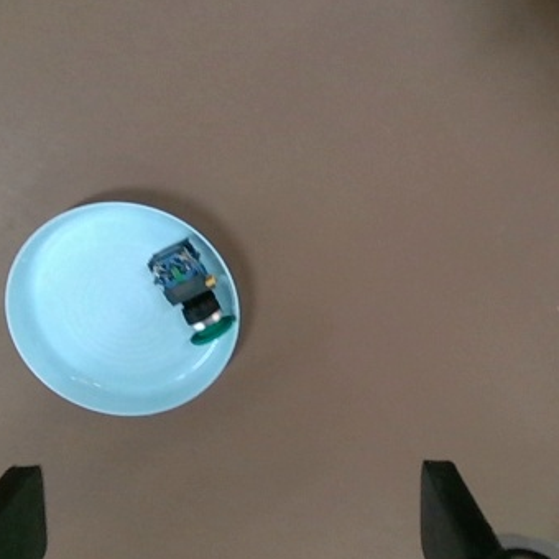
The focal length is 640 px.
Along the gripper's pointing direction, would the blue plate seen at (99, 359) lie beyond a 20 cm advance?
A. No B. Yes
B.
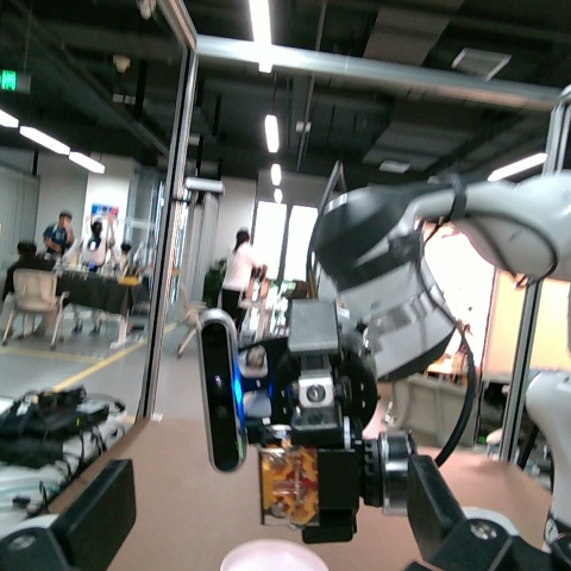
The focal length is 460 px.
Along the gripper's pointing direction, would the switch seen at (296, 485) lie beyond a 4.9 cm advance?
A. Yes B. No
A.
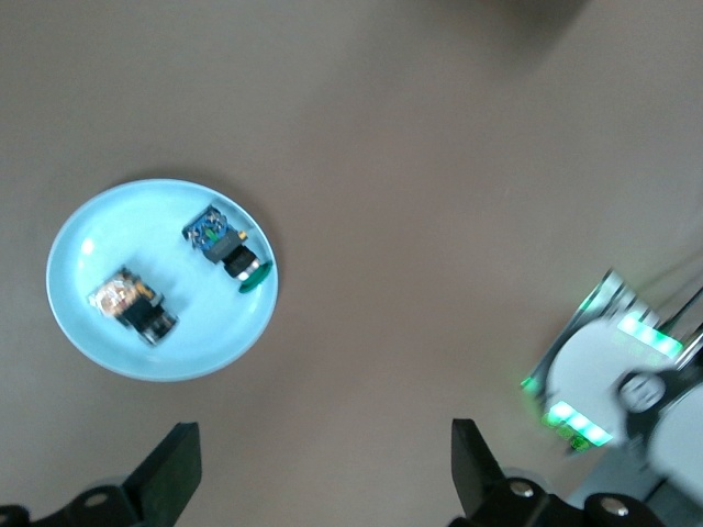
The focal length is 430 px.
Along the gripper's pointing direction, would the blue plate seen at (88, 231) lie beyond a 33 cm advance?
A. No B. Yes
A.
